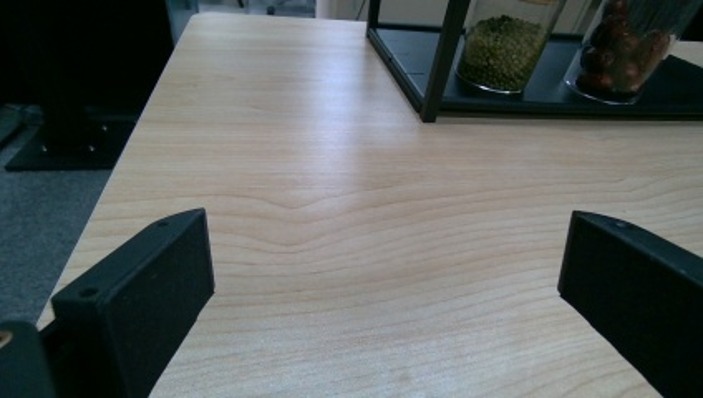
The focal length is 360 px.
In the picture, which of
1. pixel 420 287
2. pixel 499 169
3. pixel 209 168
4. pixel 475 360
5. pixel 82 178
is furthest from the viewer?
pixel 82 178

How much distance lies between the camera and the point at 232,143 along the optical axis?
222 mm

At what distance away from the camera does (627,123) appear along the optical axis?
0.30 meters

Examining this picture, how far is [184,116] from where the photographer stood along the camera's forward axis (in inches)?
9.41

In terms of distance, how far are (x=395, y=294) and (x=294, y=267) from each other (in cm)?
4.4

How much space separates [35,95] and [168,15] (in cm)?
47.1

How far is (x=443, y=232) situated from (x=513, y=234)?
37mm

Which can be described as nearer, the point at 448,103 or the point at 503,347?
the point at 503,347

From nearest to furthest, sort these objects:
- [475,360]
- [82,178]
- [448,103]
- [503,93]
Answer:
[475,360], [448,103], [503,93], [82,178]

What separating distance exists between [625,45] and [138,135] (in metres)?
0.37

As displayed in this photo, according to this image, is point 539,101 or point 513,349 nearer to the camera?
point 513,349

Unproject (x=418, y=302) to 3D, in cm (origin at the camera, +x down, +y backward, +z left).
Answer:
(4.3, -14.8, -2.8)

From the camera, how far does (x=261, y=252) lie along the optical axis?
16.0cm

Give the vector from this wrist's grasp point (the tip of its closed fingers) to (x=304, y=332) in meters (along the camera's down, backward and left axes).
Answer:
(0.042, -0.020, 0.027)

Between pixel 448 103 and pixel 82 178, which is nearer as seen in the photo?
pixel 448 103

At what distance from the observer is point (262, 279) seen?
0.490 feet

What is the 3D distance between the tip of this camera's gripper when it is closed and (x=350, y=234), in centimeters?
6.1

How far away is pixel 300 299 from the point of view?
144 millimetres

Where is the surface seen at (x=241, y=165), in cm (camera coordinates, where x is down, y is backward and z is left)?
(-2.0, -20.6, 6.3)

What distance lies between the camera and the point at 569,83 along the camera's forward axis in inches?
12.99

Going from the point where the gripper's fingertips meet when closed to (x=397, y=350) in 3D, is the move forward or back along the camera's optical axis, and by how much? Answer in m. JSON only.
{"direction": "forward", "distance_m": 0.018}

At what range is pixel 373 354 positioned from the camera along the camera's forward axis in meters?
0.13

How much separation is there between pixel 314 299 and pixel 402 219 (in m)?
0.07

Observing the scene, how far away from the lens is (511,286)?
0.16m

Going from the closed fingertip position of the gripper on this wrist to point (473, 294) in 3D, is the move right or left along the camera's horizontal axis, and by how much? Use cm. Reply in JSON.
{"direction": "right", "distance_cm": 4.3}

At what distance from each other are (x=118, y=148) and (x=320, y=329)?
4.503ft

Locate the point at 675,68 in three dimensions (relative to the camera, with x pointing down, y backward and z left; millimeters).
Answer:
(-150, -411, -372)
